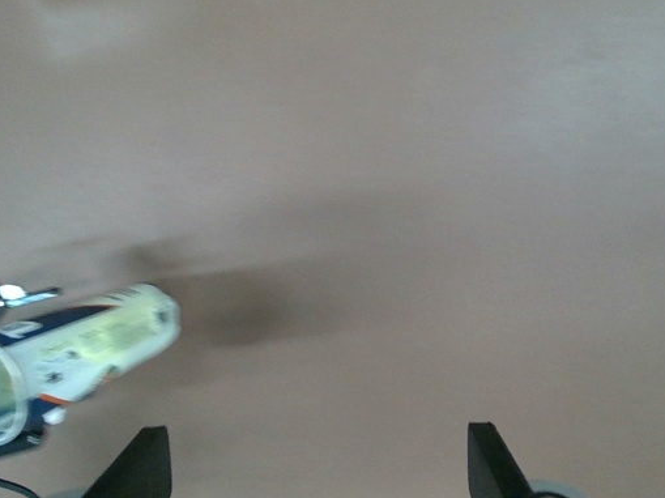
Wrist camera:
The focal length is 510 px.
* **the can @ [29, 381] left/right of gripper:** left
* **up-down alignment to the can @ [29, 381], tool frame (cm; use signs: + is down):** 4.0
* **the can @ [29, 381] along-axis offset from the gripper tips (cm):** 14.8
